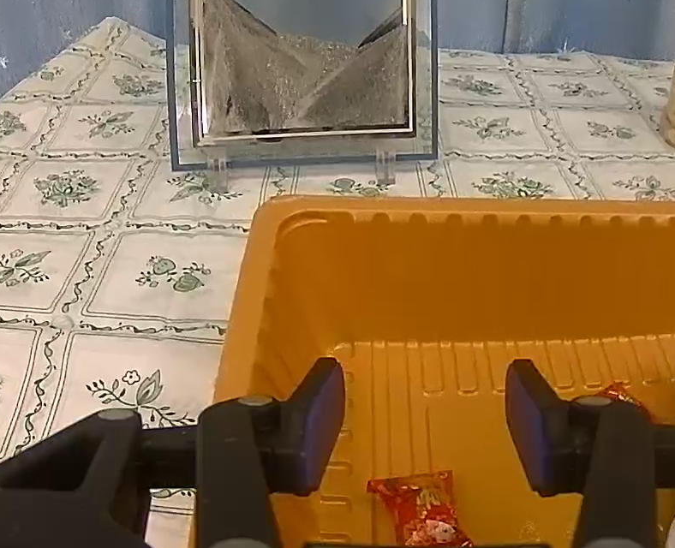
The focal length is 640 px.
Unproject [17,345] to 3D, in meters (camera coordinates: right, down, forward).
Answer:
(-0.164, 0.039, 0.297)

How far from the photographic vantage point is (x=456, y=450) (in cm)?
25.5

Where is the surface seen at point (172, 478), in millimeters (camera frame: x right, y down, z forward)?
(-27, 33, 98)

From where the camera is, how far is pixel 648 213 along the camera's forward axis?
0.265 meters

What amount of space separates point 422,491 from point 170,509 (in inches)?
3.85

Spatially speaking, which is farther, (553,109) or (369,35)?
(553,109)

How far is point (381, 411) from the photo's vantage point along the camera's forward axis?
0.892 ft

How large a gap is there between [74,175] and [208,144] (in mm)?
105

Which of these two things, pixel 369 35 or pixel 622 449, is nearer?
pixel 622 449

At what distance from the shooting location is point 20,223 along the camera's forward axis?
0.377m

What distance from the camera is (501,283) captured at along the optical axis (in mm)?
283

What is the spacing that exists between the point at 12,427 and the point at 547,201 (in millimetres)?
265

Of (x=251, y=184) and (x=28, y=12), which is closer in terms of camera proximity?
(x=251, y=184)

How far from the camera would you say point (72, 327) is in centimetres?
30.8

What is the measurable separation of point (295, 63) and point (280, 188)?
0.080 metres

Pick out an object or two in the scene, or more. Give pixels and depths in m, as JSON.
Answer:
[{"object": "orange tray", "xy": [529, 223], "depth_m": 0.268}]

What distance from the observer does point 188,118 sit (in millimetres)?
395

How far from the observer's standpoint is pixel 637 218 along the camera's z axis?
0.265m
